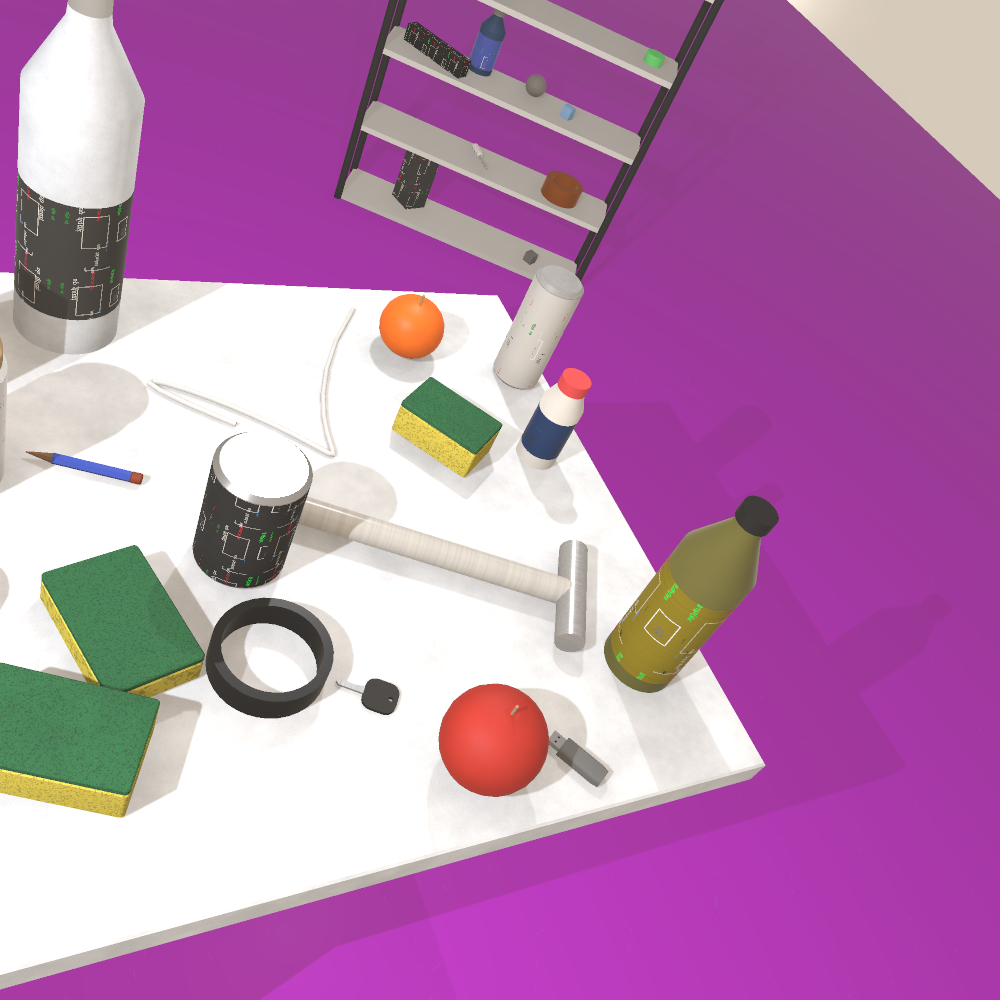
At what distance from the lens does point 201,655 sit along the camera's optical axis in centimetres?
71.2

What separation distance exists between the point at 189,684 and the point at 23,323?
1.247ft

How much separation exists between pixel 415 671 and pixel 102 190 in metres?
0.454

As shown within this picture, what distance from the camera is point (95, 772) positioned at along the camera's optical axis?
2.037 ft

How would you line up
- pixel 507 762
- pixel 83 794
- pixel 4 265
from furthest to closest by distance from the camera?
pixel 4 265 > pixel 507 762 > pixel 83 794

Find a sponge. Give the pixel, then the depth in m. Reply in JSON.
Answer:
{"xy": [121, 623], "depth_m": 0.706}

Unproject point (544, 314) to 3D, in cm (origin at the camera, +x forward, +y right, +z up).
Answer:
(102.3, 4.5, 19.0)

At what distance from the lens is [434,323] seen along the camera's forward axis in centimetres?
102.9

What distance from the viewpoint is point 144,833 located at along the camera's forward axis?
2.118 feet

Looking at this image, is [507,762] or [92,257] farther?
[92,257]

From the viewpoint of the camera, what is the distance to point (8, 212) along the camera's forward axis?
2.355 meters

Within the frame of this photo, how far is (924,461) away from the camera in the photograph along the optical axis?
122.45 inches

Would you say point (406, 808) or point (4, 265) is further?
point (4, 265)

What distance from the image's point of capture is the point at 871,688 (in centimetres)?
233.8

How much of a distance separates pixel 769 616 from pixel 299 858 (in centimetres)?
187.3

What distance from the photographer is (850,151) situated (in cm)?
477.4

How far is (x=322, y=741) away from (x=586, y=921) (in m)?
1.139

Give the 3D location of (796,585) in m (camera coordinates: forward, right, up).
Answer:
(2.488, 0.737, -0.213)
